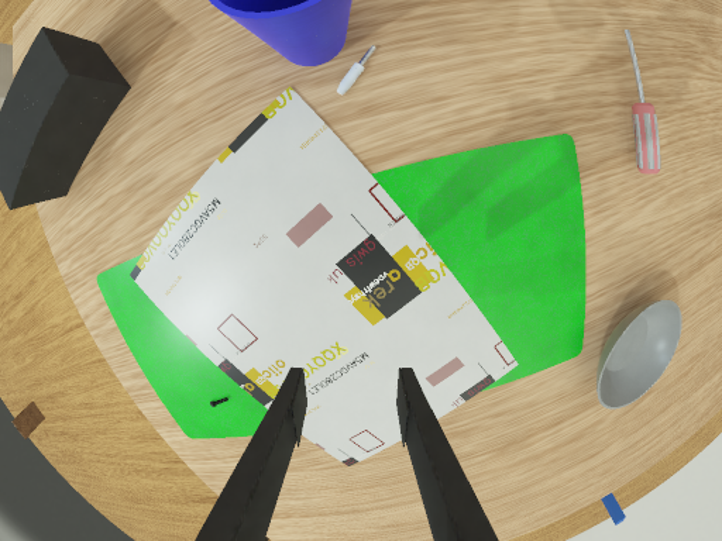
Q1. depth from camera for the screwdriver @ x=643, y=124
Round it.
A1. 17 centimeters

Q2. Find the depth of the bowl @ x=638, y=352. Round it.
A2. 26 centimeters

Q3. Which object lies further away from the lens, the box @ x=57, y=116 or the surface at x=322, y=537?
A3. The surface at x=322, y=537

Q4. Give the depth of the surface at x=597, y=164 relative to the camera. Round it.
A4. 20 centimeters

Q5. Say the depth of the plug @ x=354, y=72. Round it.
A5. 18 centimeters

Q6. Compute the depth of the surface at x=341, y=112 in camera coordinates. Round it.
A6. 20 centimeters

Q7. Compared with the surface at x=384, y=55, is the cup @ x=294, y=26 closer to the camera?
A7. Yes

